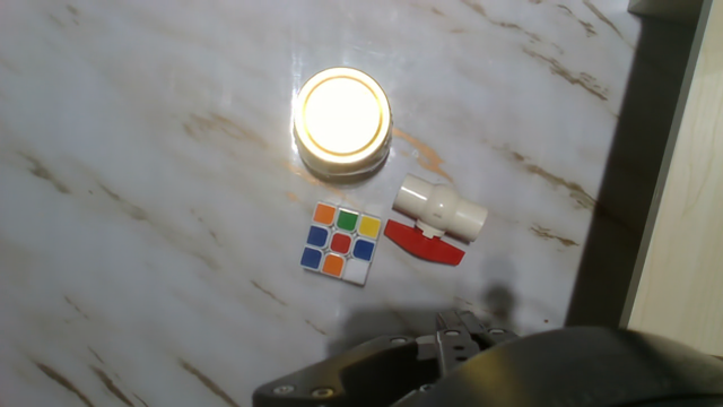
Suppose you tipped the photo onto its side so its top edge faced right. Which of the gold-lidded jar located at (342,111) or the colour cube located at (337,256) would sit nearer the right edge?
the gold-lidded jar

If you cropped rows off the bottom of the photo one at a time, which of the gold-lidded jar located at (342,111) or the colour cube located at (337,256) would disappear first?
the colour cube

